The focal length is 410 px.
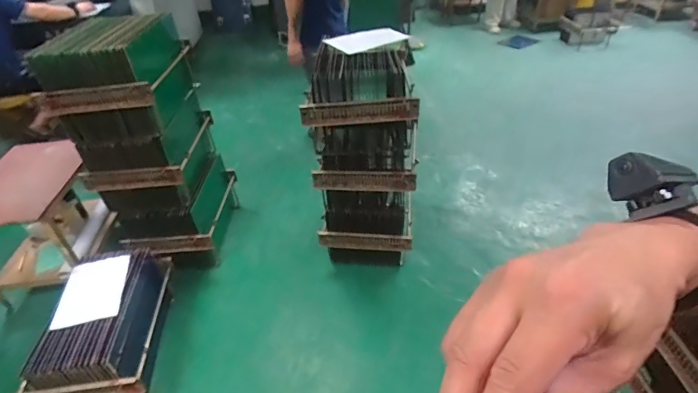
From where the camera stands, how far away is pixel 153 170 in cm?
169.2

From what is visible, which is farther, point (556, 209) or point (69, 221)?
point (556, 209)

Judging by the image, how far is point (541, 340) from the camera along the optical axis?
0.174 m

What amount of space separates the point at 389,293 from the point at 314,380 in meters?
0.520

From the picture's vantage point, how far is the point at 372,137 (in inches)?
61.81

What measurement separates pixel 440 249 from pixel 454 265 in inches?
4.26

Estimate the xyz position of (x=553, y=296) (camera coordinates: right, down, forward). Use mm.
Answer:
(88, 43, 178)

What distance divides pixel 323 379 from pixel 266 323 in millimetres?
364

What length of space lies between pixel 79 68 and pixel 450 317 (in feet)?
5.635

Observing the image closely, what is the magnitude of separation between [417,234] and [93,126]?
1506 millimetres

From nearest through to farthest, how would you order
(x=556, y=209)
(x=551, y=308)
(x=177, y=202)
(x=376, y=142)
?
(x=551, y=308) < (x=376, y=142) < (x=177, y=202) < (x=556, y=209)

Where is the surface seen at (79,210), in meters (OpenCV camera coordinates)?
(-1.416, 0.073, 2.167)

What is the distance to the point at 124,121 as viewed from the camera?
1574mm

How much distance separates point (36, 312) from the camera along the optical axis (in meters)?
1.878

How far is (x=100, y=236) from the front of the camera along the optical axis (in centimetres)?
196.6

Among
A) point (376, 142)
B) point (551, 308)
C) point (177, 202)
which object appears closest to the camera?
point (551, 308)

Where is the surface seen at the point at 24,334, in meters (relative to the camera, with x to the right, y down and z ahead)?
(-1.439, 0.609, 1.827)

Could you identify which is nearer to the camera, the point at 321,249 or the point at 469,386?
the point at 469,386

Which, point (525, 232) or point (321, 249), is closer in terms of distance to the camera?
point (321, 249)

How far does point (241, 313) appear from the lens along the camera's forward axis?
5.716 feet

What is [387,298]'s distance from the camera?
6.123 ft

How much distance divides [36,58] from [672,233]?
1763mm

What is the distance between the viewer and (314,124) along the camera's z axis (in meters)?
1.502
